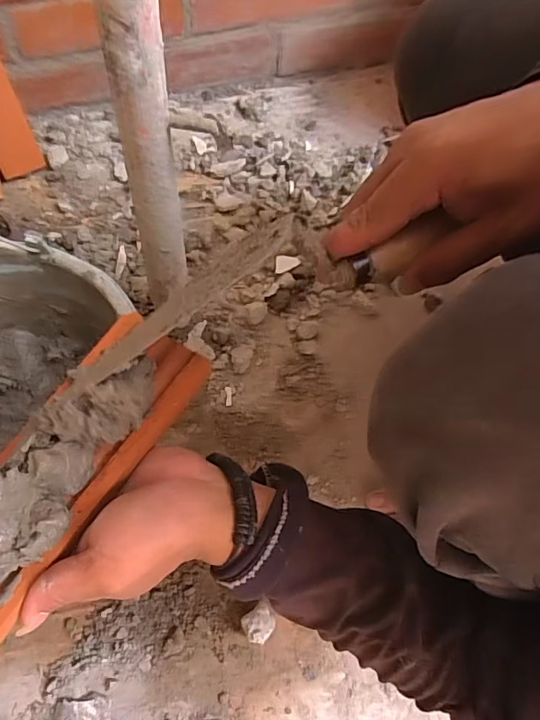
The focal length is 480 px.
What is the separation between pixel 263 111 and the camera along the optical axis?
81.0cm

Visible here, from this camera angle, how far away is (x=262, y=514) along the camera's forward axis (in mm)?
254

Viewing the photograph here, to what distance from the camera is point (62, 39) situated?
0.726m

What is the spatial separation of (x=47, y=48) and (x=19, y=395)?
518mm

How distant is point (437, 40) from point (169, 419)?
14.14 inches

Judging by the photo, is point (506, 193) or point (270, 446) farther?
point (270, 446)

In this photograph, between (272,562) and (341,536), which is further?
(341,536)

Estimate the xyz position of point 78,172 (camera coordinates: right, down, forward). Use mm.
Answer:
(-285, -251, 729)

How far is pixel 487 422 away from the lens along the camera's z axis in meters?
0.182

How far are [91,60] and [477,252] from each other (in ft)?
2.323

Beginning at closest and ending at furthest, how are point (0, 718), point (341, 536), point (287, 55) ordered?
1. point (341, 536)
2. point (0, 718)
3. point (287, 55)

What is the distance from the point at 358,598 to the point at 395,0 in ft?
2.725

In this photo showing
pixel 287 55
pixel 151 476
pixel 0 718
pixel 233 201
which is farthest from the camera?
pixel 287 55

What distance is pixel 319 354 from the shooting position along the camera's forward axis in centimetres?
60.9

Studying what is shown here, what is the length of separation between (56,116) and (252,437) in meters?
0.609

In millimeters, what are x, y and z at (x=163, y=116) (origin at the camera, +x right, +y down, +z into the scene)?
(-89, -176, 409)

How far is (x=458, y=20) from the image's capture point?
427mm

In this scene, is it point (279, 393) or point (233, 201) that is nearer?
point (279, 393)

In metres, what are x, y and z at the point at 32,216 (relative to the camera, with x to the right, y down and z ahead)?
(-0.341, -0.185, 0.688)

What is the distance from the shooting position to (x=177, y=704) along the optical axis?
1.319ft

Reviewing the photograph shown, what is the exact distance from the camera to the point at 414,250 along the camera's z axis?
28.6cm

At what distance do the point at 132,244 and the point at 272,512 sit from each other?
510 millimetres

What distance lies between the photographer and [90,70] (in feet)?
2.525
